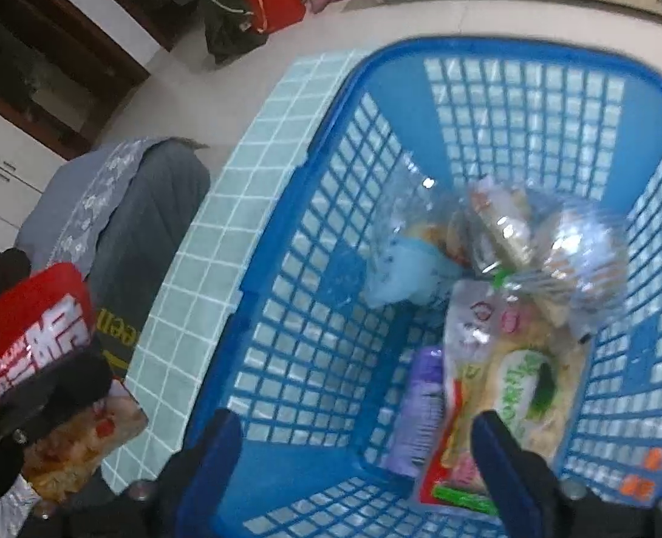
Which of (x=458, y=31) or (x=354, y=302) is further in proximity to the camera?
(x=458, y=31)

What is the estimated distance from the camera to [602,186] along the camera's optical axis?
183 millimetres

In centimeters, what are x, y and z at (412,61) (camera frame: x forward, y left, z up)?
(18.0, -4.2, 11.6)

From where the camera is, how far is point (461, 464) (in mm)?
172

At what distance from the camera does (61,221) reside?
2.198ft

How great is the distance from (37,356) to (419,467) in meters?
0.193

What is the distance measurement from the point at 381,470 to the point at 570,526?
0.177 m

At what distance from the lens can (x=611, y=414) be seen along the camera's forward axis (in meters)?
0.126

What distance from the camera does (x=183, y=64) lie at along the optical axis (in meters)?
1.942

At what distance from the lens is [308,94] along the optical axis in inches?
15.91

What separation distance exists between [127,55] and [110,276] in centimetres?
235.9

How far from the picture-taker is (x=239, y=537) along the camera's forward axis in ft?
0.356

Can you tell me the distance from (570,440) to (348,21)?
1589 mm

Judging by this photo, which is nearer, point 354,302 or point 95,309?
point 354,302

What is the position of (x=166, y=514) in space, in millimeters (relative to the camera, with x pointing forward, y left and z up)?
(60, 36, -50)

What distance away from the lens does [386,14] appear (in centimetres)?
119.7

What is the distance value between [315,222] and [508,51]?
132 mm

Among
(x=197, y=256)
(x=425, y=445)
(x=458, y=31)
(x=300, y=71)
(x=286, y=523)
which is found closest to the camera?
(x=286, y=523)

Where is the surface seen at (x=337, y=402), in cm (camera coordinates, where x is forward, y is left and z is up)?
(20.8, -0.4, -7.7)

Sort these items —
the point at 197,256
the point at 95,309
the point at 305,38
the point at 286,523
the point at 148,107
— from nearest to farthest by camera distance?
1. the point at 286,523
2. the point at 197,256
3. the point at 95,309
4. the point at 305,38
5. the point at 148,107

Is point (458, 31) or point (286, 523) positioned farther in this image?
point (458, 31)

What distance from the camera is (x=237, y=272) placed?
331 mm

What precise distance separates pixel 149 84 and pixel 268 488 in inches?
106.59
